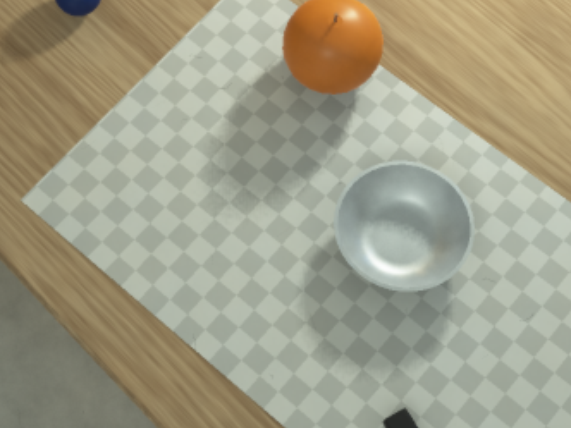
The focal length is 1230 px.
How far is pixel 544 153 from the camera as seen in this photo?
3.161 ft

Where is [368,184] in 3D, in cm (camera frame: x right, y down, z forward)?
(6.2, -2.2, 92.9)

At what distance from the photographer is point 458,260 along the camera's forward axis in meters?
0.903

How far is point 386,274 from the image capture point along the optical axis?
0.915m

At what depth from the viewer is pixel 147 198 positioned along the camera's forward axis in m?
0.941

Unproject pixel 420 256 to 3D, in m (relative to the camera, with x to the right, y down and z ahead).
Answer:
(0.100, 0.032, 0.925)

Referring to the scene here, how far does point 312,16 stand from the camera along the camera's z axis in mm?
924

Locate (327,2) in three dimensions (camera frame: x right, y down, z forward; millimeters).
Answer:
(32, -160, 929)

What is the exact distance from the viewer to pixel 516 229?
0.939 m

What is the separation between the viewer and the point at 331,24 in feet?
3.013

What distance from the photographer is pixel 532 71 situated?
3.247ft

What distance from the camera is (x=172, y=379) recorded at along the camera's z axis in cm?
89.1
